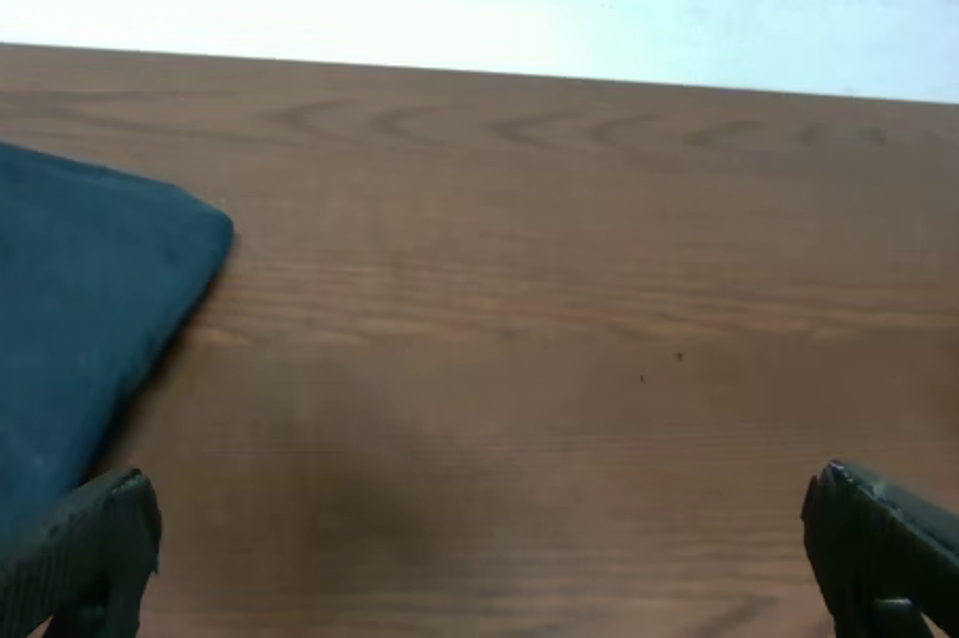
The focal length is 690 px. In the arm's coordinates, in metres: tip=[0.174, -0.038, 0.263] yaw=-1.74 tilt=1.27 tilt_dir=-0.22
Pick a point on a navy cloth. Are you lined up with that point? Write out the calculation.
Navy cloth: at (9, 266)
Going straight down, the gripper lands: below the image
Gap right in the image ≈ -0.221 m
Gap up in the image ≈ 0.212 m
Image right, in the arm's axes = (cos(yaw), sin(yaw)) = (cos(-1.74), sin(-1.74)) = (-0.168, -0.986)
Image up, in the arm's axes = (-sin(yaw), cos(yaw)) = (0.986, -0.168)
Move = gap right × image right + gap up × image up = -0.221 × (-0.168, -0.986) + 0.212 × (0.986, -0.168) = (0.246, 0.182) m
Target = tip + move = (0.174, -0.038) + (0.246, 0.182) = (0.420, 0.144) m
Length of the move = √(0.246² + 0.182²) = 0.306 m
Lined up (within 0.02 m)? 0.306 ≥ 0.02, so no
